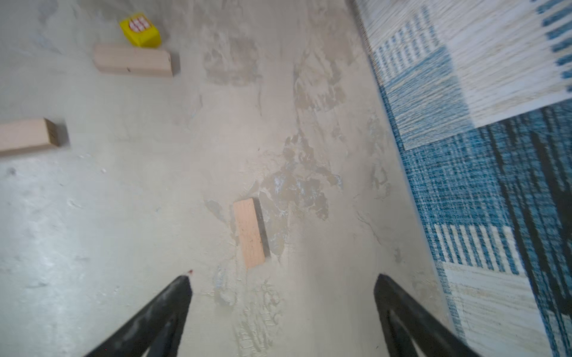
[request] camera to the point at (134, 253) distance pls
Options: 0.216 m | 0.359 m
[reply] 0.216 m
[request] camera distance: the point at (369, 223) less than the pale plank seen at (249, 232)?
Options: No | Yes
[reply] No
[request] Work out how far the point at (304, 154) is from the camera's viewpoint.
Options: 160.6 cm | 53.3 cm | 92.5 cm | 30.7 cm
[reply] 30.7 cm
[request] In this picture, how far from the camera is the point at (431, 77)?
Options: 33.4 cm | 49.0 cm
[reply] 33.4 cm
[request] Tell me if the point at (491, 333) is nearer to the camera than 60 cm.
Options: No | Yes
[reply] Yes
